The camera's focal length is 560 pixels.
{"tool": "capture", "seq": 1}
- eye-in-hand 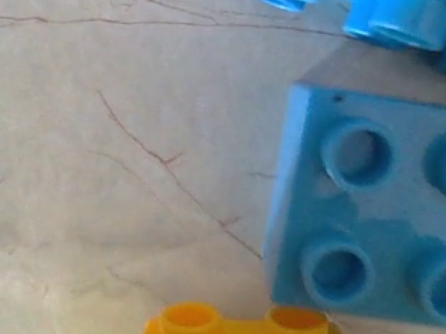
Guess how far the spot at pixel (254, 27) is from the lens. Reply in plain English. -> About 3.5 inches.
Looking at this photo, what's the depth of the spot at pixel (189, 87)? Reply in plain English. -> About 3.6 inches from the camera.
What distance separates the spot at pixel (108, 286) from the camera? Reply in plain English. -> 3.9 inches from the camera.
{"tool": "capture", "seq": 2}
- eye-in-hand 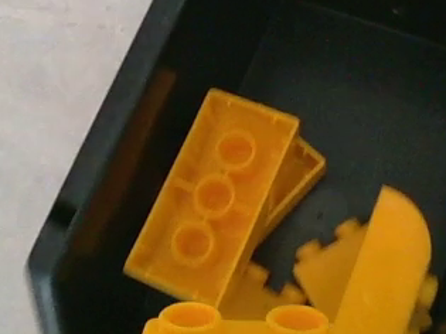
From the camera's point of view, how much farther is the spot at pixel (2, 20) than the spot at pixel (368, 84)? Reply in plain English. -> It's 1.7 inches deeper.
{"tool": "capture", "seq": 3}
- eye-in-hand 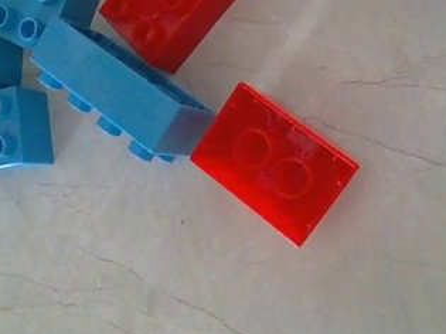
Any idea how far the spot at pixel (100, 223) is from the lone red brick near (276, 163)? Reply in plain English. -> 3.5 inches
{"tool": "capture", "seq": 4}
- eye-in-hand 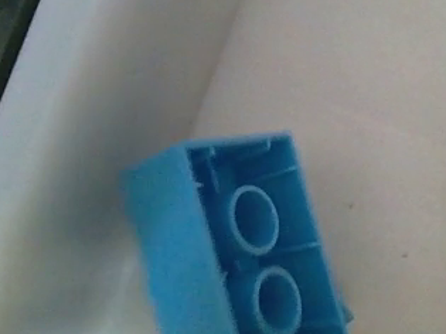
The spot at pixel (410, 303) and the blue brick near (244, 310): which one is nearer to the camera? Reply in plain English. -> Closer: the blue brick near (244, 310)
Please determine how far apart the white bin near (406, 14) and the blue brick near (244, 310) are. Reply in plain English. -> roughly 3.8 inches
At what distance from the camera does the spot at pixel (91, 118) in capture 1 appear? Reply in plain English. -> Its depth is about 3.7 inches.
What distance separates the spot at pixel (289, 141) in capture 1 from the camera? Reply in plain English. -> 3.3 inches, roughly.
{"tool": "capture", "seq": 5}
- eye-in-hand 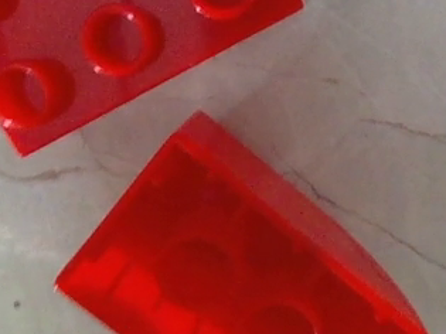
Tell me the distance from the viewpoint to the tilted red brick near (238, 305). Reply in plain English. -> About 3.3 inches.
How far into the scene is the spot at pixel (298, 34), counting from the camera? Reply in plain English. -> 3.6 inches, roughly.
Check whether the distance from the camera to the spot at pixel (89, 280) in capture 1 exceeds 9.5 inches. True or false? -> False.
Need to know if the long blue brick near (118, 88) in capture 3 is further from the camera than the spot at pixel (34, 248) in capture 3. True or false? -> False.
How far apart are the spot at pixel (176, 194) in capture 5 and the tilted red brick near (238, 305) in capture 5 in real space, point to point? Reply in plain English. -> Close to 0.8 inches.
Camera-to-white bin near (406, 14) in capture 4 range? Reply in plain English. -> Maybe 6.0 inches.
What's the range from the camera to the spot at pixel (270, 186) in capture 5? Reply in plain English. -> Roughly 3.5 inches from the viewpoint.
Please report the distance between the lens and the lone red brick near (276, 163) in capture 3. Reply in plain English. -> Somewhere near 7.0 inches.
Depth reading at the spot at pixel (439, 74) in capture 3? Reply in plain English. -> Depth: 7.1 inches.
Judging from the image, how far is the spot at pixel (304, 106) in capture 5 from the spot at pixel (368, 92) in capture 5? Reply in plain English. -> Just about 0.4 inches.
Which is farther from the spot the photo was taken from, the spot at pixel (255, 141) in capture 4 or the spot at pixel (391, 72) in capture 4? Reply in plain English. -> The spot at pixel (391, 72) in capture 4 is further.
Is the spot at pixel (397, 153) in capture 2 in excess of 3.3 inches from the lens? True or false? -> True.
